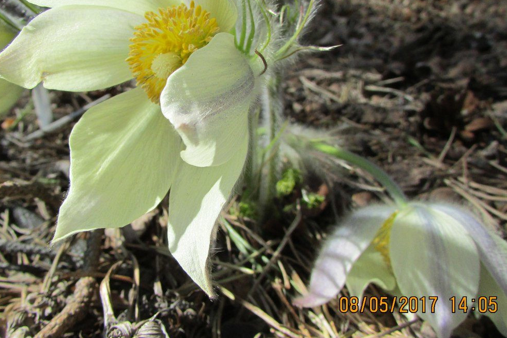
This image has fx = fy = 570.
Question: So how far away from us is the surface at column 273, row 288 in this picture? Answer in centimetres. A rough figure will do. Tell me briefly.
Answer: It's roughly 13cm from the lens.

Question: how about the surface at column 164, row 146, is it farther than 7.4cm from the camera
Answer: yep

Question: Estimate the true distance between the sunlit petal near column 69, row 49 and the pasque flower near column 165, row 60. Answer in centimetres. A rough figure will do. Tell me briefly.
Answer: It's about 2cm.

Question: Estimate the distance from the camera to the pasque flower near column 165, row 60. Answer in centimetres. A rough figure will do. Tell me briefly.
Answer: I'd say 10cm.

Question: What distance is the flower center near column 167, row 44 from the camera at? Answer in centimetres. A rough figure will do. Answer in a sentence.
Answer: The camera is 10cm from the flower center near column 167, row 44.

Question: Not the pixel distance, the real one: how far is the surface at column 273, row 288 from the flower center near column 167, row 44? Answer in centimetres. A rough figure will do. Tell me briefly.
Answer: Around 6cm, point to point.

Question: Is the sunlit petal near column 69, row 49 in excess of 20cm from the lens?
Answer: nope

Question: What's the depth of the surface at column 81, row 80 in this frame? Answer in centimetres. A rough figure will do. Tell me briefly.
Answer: The camera is 11cm from the surface at column 81, row 80.

